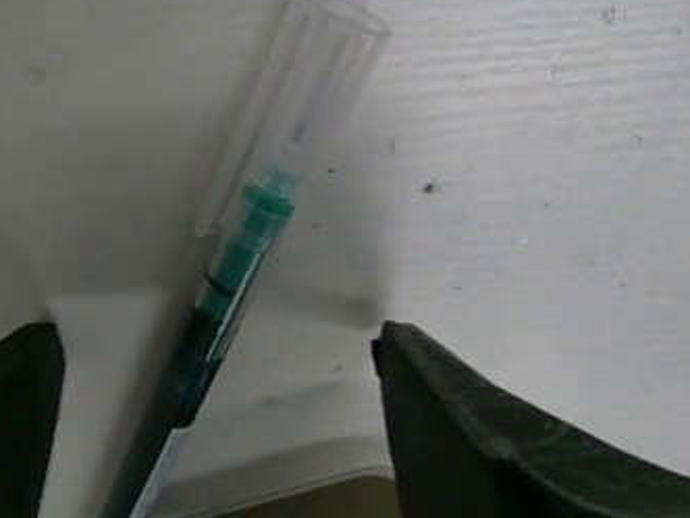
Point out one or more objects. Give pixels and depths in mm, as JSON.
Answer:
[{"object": "desk", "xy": [620, 53], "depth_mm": 129}, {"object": "green pen", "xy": [231, 271], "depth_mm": 134}]

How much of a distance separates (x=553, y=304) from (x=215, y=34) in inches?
3.30

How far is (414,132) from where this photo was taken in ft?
0.43

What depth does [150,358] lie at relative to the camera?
0.15m

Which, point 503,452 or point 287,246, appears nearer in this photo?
point 503,452

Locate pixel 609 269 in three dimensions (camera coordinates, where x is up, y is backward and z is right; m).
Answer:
(-0.002, -0.157, 0.049)

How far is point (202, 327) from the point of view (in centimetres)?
14.0

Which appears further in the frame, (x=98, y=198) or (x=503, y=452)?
(x=98, y=198)

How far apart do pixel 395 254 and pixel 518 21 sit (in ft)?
0.15

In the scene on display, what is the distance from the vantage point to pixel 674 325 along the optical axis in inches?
6.65

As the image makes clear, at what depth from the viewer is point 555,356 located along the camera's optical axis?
0.554 feet

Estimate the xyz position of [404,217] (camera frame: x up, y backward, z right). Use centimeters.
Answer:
(0.7, -14.2, 1.0)

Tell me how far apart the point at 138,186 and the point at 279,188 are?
2.3 centimetres

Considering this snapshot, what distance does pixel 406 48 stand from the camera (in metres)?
0.12

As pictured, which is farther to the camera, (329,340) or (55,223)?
(329,340)

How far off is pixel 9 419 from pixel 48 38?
55 mm

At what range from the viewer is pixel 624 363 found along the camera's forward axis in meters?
0.17

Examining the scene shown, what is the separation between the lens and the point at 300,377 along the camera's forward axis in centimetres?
16.1
